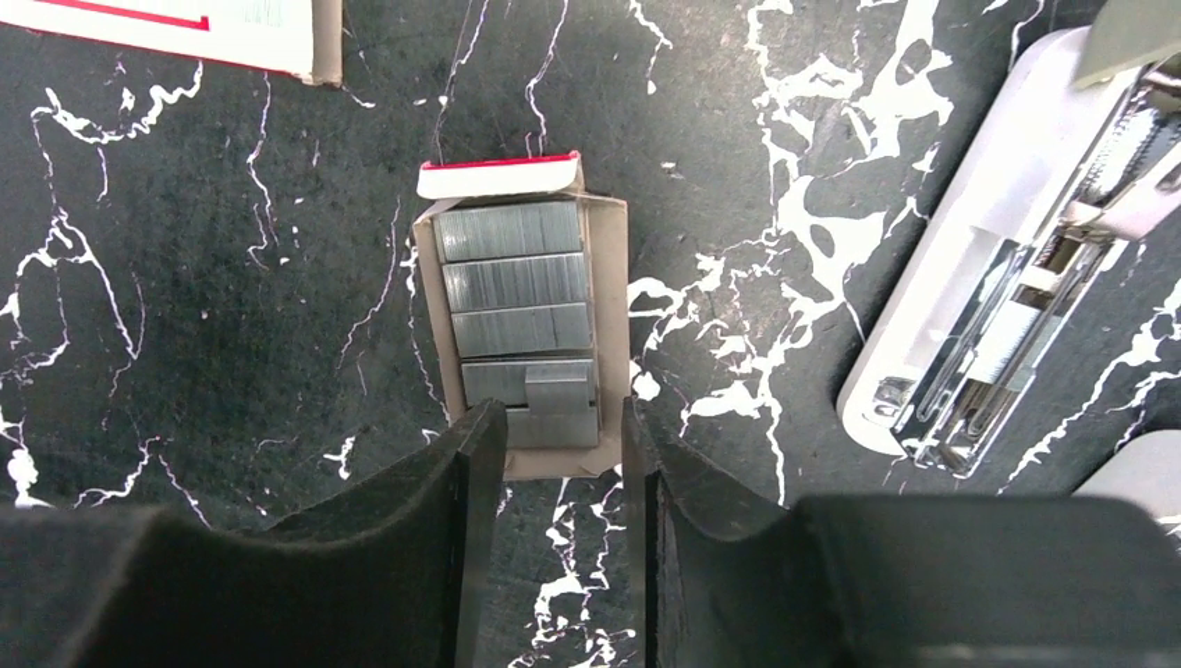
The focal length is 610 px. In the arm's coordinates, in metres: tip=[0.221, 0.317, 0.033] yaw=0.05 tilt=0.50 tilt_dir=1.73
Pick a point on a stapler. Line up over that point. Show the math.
Stapler: pixel (1064, 188)
Spot straight below the gripper: (563, 392)
Gap right in the picture ≈ 0.100 m
Gap up in the picture ≈ 0.056 m
Picture right, in the arm's axes = (cos(yaw), sin(yaw)) = (cos(0.05), sin(0.05)) = (0.999, 0.050)
Picture up, in the arm's axes = (-sin(yaw), cos(yaw)) = (-0.050, 0.999)
Move = gap right × picture right + gap up × picture up = 0.100 × (0.999, 0.050) + 0.056 × (-0.050, 0.999) = (0.097, 0.061) m
New position = tip + move = (0.221, 0.317) + (0.097, 0.061) = (0.318, 0.378) m
Length of the move = √(0.097² + 0.061²) = 0.115 m
Lined up already (within 0.02 m)? 0.115 ≥ 0.02, so no
